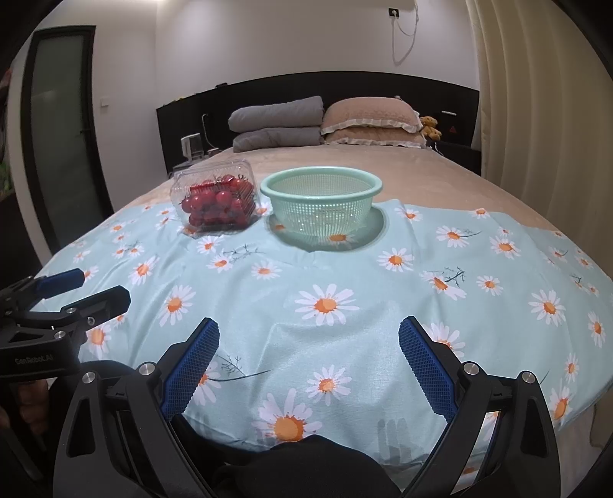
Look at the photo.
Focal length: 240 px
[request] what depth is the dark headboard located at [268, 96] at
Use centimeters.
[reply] 160.5 centimeters.
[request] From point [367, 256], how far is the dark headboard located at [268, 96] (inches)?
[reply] 73.5 inches.
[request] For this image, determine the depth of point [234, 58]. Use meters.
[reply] 1.476 meters.
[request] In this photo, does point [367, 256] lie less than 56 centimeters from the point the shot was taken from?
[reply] Yes.
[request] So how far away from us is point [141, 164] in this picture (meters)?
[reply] 1.741 meters.
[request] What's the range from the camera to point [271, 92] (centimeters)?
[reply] 158.4 centimeters.
